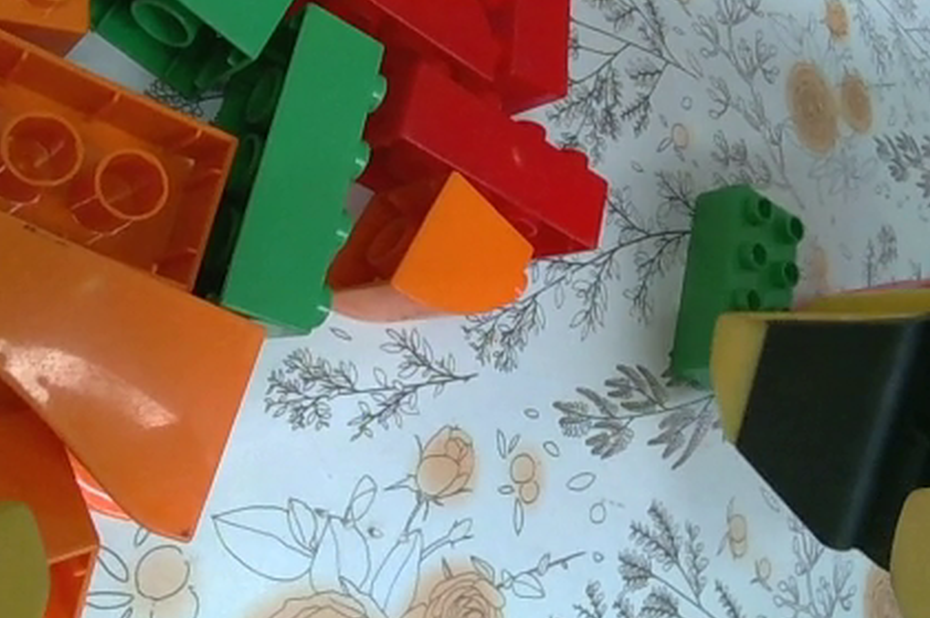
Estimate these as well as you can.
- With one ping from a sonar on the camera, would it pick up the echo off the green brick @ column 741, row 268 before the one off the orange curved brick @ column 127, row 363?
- no
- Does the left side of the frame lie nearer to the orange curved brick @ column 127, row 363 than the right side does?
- yes
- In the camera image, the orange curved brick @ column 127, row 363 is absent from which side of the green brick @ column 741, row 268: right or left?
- right
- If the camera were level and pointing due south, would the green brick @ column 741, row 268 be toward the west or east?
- west
